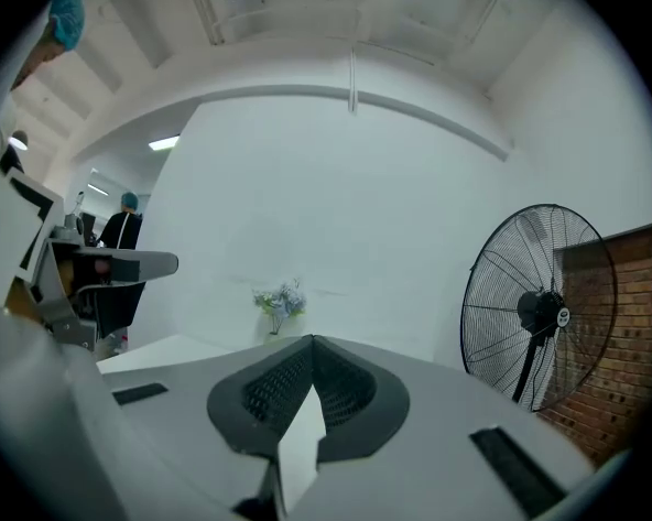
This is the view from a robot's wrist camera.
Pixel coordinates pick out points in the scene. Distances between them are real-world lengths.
Prompt: How much distance lies between the spot at pixel column 368, row 324 and the spot at pixel column 433, row 166, point to point? Reply in plain English.
Response: They're about 843 millimeters apart.

Prompt: Figure out whether the spot at pixel column 433, row 166 or the spot at pixel column 311, row 293 is nearer the camera. Reply in plain English.
Response: Looks like the spot at pixel column 311, row 293.

Prompt: What is the depth value of the spot at pixel column 395, row 188? Reply in plain English.
Response: Approximately 687 millimeters.

Prompt: depth of the spot at pixel column 358, row 201
Reply in plain English.
Response: Roughly 665 millimeters from the viewpoint.

Prompt: Which has more distance from the camera: the spot at pixel column 165, row 264 or the spot at pixel column 368, row 324? Reply in plain English.
Response: The spot at pixel column 368, row 324 is further.

